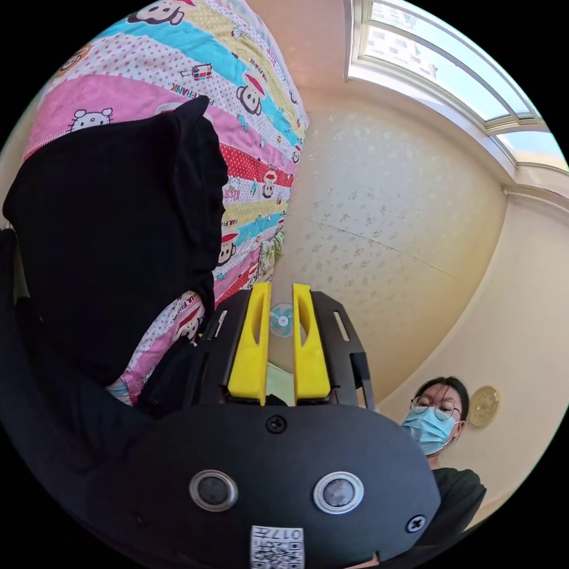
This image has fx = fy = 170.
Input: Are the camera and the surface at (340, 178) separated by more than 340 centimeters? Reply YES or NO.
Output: NO
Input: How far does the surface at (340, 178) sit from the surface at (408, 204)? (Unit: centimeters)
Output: about 71.0 centimeters
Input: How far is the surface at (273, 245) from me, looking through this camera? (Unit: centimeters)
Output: about 148.4 centimeters
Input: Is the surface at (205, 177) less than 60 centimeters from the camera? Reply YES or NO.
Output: YES
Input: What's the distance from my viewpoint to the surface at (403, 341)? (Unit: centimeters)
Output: about 192.6 centimeters
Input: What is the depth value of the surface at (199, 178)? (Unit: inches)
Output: about 16.1 inches
